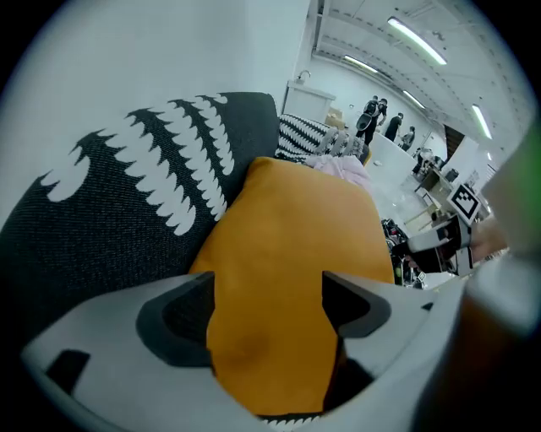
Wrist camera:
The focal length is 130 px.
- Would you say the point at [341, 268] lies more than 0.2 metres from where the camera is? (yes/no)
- no
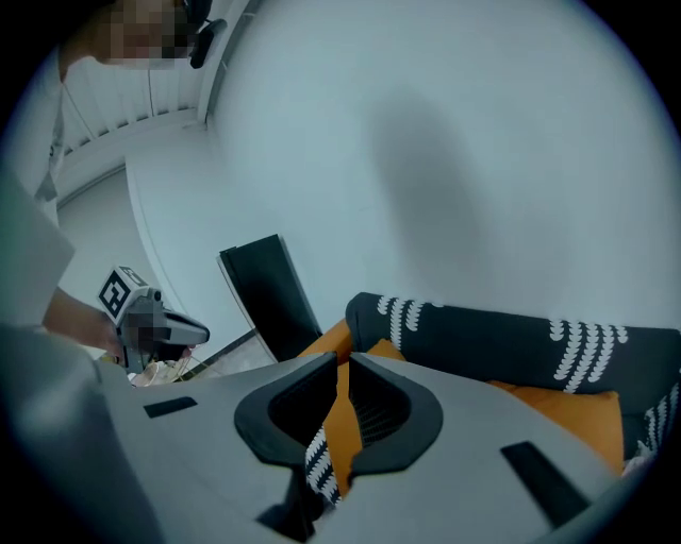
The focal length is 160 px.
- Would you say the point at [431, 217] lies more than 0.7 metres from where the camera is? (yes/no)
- no
